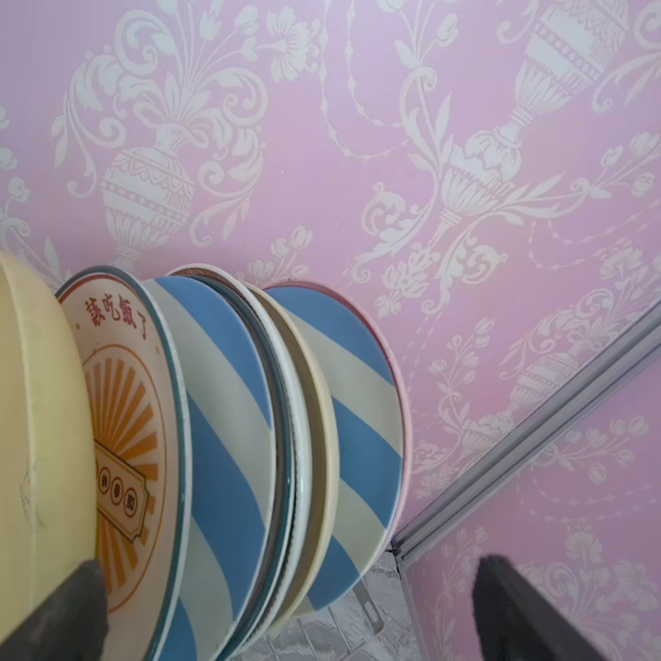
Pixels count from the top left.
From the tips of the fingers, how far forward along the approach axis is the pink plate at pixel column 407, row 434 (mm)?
about 134 mm
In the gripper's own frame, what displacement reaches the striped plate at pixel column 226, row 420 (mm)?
27 mm to the left / 46 mm down / 110 mm forward
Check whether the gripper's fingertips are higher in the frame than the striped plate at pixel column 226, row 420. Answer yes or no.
no
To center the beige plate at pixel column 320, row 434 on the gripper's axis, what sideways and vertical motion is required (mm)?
17 mm to the right / 53 mm down
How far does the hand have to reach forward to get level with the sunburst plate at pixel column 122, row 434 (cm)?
about 11.6 cm
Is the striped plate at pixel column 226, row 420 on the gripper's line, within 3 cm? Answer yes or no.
no
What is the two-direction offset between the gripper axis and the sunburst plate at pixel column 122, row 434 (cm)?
8.0 cm to the left / 5.8 cm down
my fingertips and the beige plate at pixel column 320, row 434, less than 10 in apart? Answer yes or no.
yes
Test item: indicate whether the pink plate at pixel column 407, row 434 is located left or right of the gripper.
right
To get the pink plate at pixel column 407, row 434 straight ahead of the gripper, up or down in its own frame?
down
